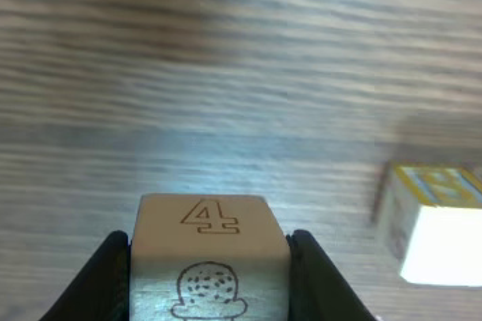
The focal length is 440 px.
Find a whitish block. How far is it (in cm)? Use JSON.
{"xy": [443, 215], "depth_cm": 14.3}
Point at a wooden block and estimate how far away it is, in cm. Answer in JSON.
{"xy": [210, 253], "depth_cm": 8.3}
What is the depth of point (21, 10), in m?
0.148
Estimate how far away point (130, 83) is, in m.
0.157
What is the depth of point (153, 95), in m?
0.159
